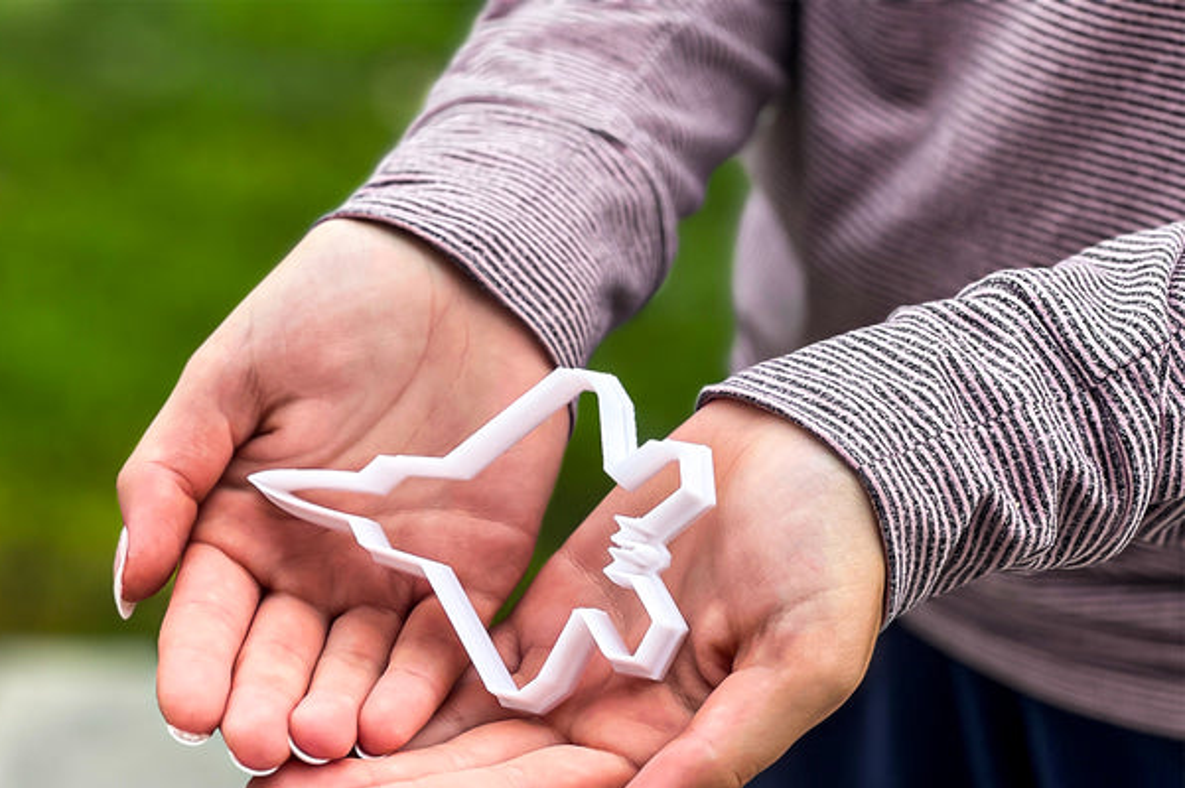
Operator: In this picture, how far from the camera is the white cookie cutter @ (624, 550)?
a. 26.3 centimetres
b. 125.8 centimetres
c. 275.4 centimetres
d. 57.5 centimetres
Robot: d. 57.5 centimetres
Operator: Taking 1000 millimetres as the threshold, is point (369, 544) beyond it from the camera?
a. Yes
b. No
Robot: b. No
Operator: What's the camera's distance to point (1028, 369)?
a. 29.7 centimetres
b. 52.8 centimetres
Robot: b. 52.8 centimetres
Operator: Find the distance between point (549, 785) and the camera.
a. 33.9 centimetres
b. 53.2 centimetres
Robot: b. 53.2 centimetres
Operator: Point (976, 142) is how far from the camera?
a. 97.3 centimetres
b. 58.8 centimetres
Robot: b. 58.8 centimetres
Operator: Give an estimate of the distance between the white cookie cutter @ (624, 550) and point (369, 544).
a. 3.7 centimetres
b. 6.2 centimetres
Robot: b. 6.2 centimetres
